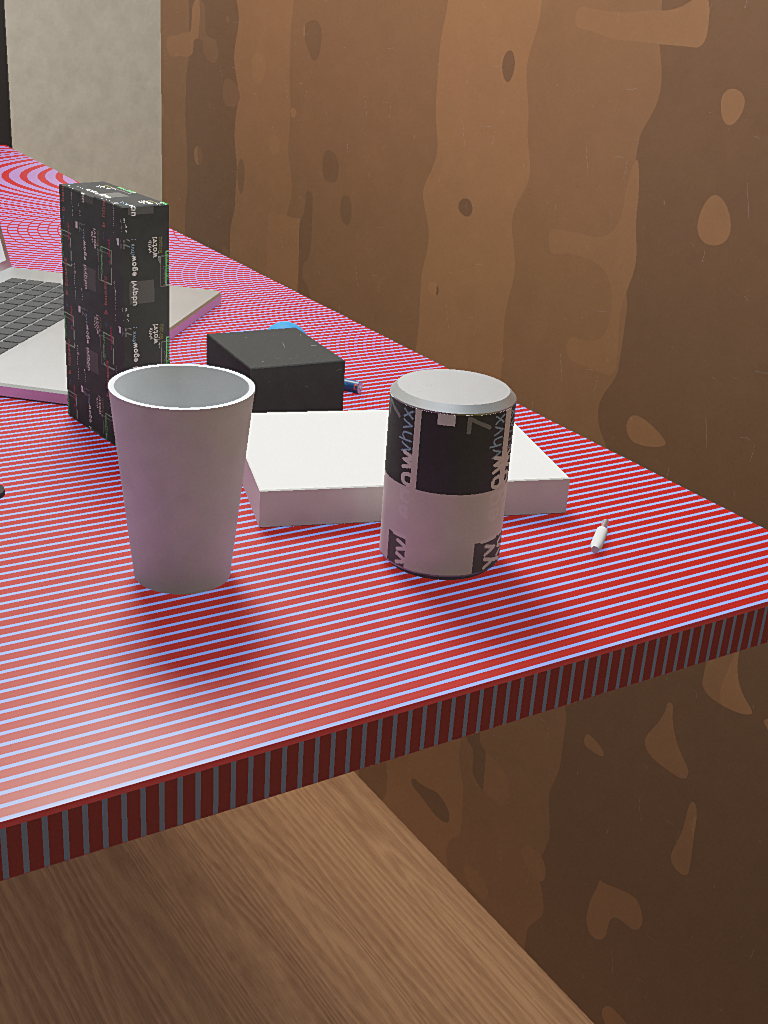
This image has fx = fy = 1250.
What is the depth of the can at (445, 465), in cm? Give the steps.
Actual size ≈ 12.5 cm
Endpoints: (435, 578), (455, 370)
Size in pixels = √((455 - 435)² + (578 - 370)²) = 209 px
Depth = focal length × actual size / size in pixels = 1250 × 12.5 / 209 = 74.8 cm
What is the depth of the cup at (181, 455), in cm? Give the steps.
Actual size ≈ 13.2 cm
Endpoints: (181, 364), (181, 594)
Size in pixels = 594 - 364 = 230 px
Depth = focal length × actual size / size in pixels = 1250 × 13.2 / 230 = 71.7 cm
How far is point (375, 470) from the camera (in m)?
0.824
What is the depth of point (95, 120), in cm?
404.2
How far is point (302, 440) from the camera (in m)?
0.866
